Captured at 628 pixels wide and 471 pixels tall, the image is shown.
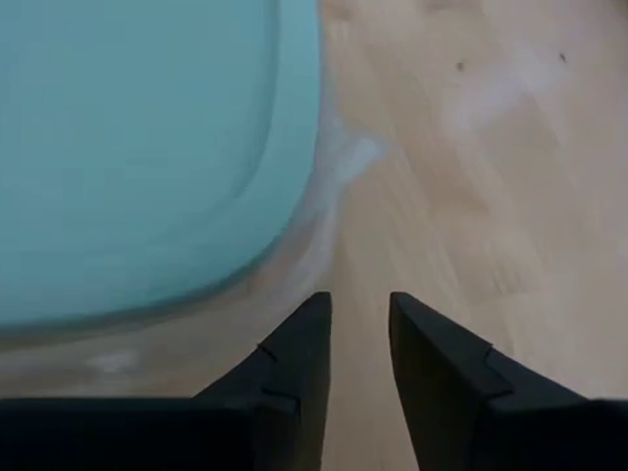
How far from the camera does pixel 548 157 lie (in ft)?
0.731

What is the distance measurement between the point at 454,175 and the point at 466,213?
0.82 inches

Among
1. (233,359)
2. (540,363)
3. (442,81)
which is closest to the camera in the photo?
(233,359)

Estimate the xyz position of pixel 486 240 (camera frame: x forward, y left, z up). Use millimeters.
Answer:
(194, -79, -2)

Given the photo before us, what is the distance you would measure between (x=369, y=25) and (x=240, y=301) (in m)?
0.178

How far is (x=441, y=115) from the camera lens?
0.222 m

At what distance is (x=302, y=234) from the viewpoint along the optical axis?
0.180m

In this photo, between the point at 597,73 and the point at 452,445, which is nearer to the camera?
the point at 452,445

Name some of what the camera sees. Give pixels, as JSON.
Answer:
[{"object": "lid", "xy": [287, 196]}]

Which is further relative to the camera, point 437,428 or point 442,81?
point 442,81

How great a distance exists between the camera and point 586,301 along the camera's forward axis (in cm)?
19.0

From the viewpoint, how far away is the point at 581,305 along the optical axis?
188mm

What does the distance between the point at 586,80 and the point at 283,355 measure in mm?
278

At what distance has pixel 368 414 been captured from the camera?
15.4 cm

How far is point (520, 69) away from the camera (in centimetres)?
24.8

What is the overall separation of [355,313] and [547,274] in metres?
0.094

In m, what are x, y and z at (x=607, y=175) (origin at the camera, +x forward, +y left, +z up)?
(0.225, -0.158, 0.032)

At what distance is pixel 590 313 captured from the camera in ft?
0.614
